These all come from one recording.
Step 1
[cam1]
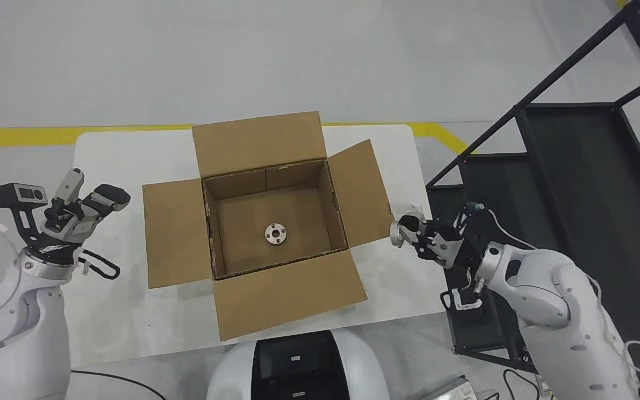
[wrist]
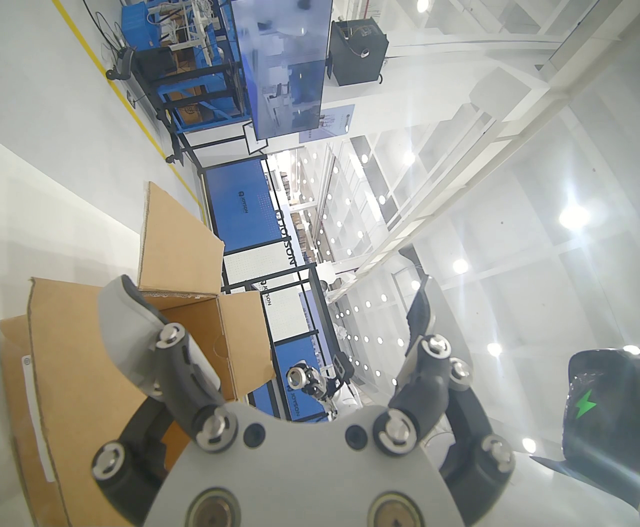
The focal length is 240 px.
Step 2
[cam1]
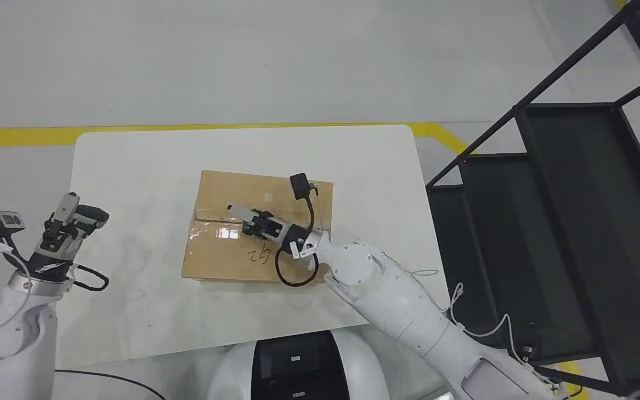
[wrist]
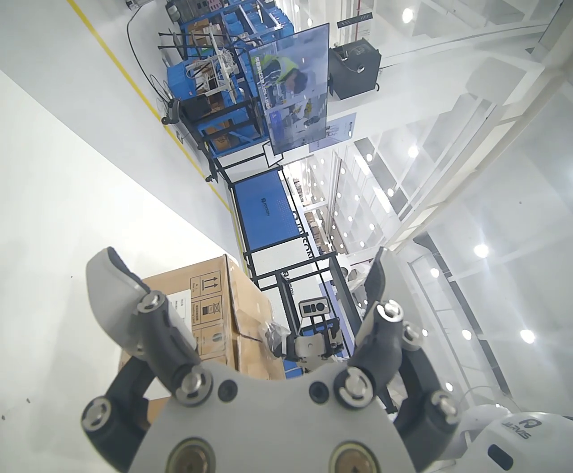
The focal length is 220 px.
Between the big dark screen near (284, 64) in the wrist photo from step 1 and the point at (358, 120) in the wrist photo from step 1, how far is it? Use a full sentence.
The vector from the point at (358, 120) in the wrist photo from step 1 to the big dark screen near (284, 64) in the wrist photo from step 1 has a length of 5.8 ft.
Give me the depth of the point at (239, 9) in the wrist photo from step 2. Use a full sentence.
The range from the camera to the point at (239, 9) in the wrist photo from step 2 is 9.1 ft.
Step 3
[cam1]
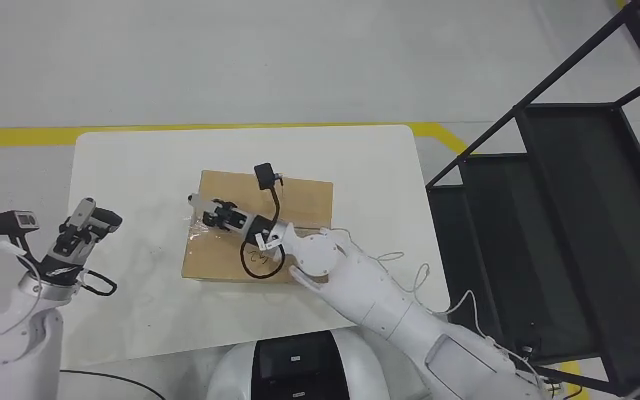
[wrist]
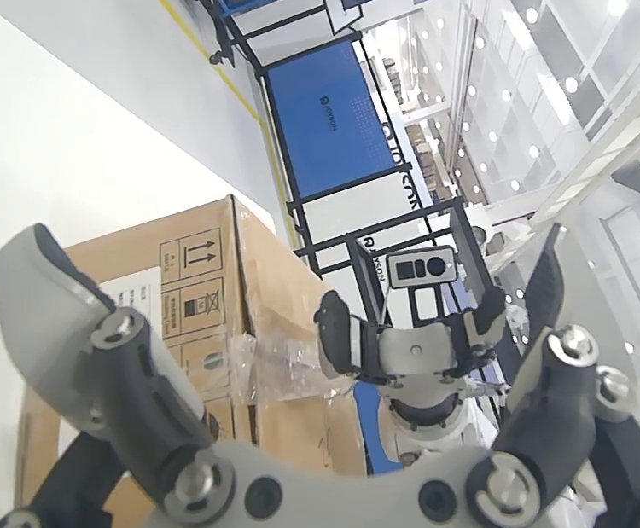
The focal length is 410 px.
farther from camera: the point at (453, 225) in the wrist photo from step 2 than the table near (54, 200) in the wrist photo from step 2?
yes
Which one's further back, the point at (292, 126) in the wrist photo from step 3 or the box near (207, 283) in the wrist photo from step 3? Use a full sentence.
For the point at (292, 126) in the wrist photo from step 3 versus the box near (207, 283) in the wrist photo from step 3, the deeper object is the point at (292, 126) in the wrist photo from step 3.
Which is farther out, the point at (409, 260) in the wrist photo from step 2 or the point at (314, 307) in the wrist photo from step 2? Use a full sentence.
Ranking the point at (409, 260) in the wrist photo from step 2 and the point at (314, 307) in the wrist photo from step 2 by depth, the farther comes out as the point at (409, 260) in the wrist photo from step 2.
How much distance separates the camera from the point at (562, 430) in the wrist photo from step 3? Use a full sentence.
From the lens, the point at (562, 430) in the wrist photo from step 3 is about 0.2 ft away.
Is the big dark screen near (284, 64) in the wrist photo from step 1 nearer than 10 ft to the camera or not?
yes
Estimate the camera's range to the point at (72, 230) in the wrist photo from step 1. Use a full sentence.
Seen from the camera, the point at (72, 230) in the wrist photo from step 1 lies at a depth of 1.2 ft.
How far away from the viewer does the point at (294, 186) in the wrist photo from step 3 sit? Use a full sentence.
The point at (294, 186) in the wrist photo from step 3 appears at a camera distance of 11.7 ft.
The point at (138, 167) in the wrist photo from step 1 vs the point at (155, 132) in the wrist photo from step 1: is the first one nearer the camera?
yes
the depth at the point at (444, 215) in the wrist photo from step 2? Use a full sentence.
The point at (444, 215) in the wrist photo from step 2 appears at a camera distance of 16.6 ft.
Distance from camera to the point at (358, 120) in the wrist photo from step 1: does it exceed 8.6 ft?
yes
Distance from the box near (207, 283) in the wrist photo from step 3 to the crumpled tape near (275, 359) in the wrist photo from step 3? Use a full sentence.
Taking depth into account, the crumpled tape near (275, 359) in the wrist photo from step 3 and the box near (207, 283) in the wrist photo from step 3 are 0.2 ft apart.
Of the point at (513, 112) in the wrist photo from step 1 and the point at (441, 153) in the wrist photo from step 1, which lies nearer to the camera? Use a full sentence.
Looking at the point at (513, 112) in the wrist photo from step 1 and the point at (441, 153) in the wrist photo from step 1, what sits nearer the lens is the point at (513, 112) in the wrist photo from step 1.
